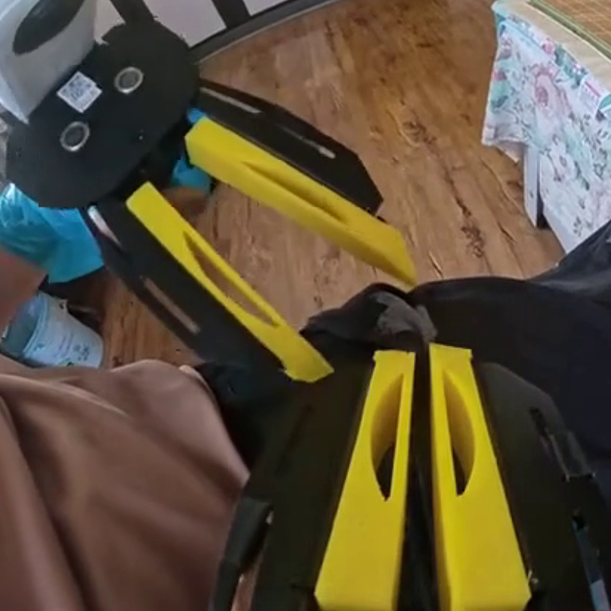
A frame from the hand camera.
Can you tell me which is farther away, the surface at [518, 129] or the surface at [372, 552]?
surface at [518, 129]
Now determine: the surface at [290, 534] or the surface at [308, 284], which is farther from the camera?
surface at [308, 284]
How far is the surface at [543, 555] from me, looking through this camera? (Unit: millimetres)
52
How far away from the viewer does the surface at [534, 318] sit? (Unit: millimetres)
220
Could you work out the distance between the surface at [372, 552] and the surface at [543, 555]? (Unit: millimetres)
29
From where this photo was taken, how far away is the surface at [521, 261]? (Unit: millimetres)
948
